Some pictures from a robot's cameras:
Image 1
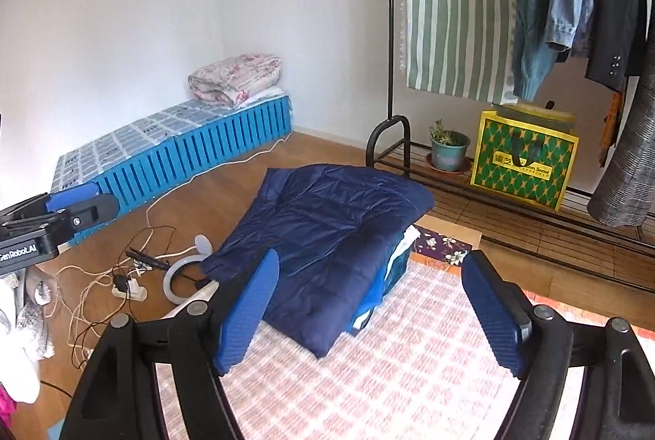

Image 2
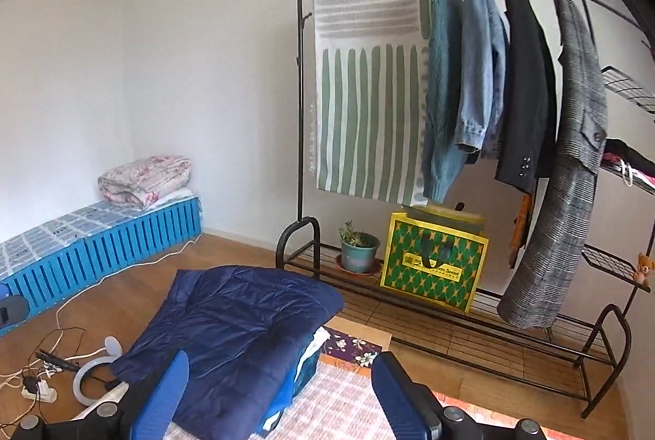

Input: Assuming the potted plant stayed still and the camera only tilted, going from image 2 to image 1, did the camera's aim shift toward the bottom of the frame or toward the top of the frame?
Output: toward the bottom of the frame
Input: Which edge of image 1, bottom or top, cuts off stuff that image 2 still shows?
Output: top
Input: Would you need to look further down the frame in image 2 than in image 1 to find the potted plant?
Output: yes
